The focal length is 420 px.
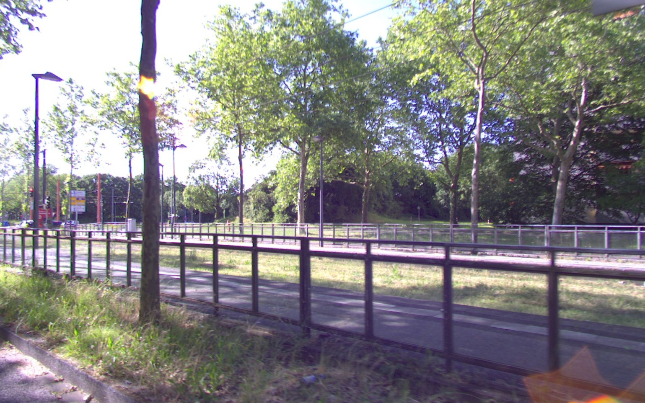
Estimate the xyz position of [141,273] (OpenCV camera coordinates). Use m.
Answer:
(-3.74, 1.45, 8.45)

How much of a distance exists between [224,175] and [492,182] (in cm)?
4102

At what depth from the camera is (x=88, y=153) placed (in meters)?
38.6

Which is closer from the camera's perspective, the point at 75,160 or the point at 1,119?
the point at 75,160

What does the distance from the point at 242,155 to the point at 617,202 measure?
2935 cm

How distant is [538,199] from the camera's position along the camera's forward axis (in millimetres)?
31075

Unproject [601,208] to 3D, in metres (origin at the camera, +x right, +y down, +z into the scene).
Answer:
(22.83, 0.57, 35.50)

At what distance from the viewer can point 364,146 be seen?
35.3 meters

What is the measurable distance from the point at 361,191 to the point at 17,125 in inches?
1549

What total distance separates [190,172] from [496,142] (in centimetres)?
4661

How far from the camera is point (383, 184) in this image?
49090mm

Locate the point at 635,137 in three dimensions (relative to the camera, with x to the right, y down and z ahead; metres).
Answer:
(22.99, -4.56, 31.99)

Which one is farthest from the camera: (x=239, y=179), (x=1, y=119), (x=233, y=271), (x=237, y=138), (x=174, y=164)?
(x=239, y=179)

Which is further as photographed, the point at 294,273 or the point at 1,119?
the point at 1,119

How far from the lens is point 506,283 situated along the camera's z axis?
906cm

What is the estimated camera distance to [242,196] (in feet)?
202

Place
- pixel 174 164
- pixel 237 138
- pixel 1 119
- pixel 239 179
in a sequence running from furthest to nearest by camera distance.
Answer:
pixel 239 179 > pixel 1 119 > pixel 237 138 > pixel 174 164

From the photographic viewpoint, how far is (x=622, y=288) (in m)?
8.49

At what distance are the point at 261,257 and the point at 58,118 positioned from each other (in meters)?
29.9

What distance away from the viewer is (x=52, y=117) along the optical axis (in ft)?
117

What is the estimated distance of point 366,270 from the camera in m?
11.3

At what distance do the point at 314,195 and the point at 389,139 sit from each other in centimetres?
1350

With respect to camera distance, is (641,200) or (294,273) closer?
(294,273)
